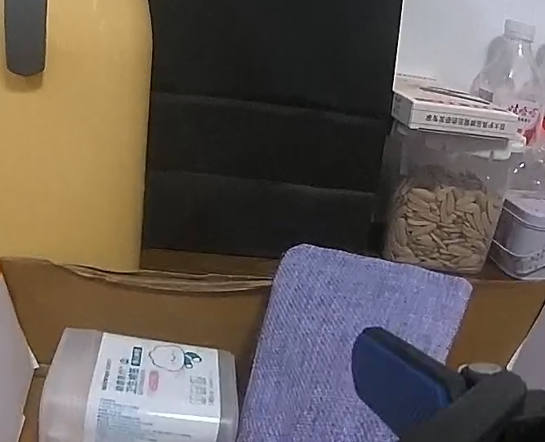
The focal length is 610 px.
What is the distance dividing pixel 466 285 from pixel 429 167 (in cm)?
22.6

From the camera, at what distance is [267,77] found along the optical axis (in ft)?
1.530

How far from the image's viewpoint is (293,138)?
0.481 meters

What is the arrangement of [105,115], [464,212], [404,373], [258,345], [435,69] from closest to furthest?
[404,373] < [258,345] < [105,115] < [464,212] < [435,69]

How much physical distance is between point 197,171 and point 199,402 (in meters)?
0.263

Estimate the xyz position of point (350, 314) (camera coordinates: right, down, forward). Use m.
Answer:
(0.035, 0.041, 0.267)

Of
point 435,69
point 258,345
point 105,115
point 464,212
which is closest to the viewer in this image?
point 258,345

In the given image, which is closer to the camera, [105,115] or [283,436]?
[283,436]

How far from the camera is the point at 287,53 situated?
0.460 m

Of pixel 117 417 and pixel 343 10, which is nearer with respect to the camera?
pixel 117 417

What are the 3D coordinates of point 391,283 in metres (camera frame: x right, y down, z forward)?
(0.056, 0.029, 0.281)

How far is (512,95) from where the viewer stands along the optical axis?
569mm

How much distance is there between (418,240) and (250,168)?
15.7cm

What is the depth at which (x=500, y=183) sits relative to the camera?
498 millimetres

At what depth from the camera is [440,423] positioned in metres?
0.085

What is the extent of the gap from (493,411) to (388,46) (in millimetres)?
408

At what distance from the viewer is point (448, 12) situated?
576mm

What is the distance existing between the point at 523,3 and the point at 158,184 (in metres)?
0.424

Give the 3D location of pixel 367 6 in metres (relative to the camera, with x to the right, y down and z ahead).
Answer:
(0.077, -0.163, 0.448)

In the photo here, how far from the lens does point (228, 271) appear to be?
1.572 ft

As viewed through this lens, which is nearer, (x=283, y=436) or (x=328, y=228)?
(x=283, y=436)

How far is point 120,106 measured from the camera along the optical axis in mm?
342

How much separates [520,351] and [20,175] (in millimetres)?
322
